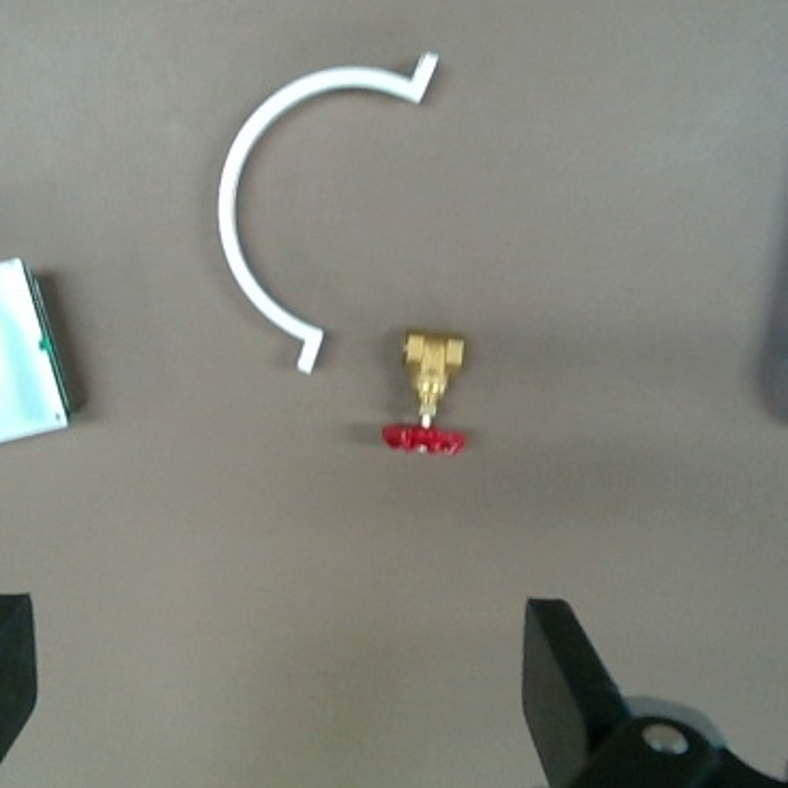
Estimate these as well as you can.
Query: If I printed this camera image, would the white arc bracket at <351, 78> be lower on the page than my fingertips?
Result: no
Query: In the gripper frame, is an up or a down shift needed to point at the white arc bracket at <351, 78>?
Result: up
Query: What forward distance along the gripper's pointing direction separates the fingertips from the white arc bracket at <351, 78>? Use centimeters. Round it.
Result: roughly 33 centimeters
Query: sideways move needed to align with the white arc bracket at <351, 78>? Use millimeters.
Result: right: 21 millimeters
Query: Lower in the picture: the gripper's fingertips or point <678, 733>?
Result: point <678, 733>
